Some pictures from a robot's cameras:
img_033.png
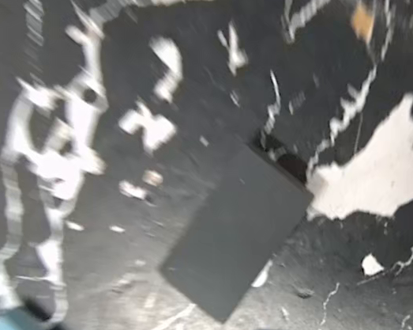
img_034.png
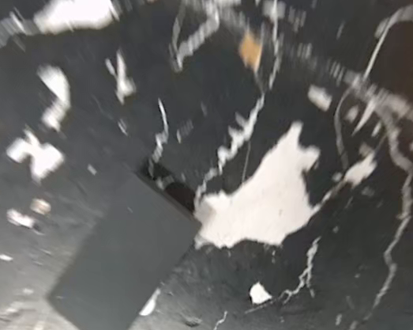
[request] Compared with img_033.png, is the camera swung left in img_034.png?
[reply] no
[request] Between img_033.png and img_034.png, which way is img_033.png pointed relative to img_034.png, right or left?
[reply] left
